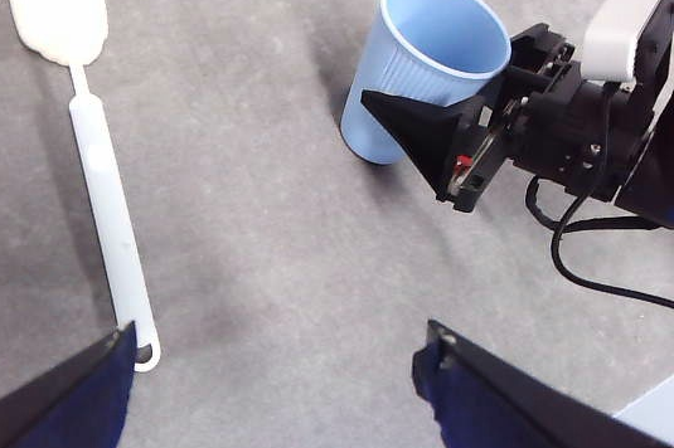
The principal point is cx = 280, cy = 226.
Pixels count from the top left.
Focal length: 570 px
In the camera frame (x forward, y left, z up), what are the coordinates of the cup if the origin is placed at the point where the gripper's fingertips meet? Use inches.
(10.3, -4.1, 6.0)
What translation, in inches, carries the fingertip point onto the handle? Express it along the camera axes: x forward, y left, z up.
(8.0, 4.0, 2.1)
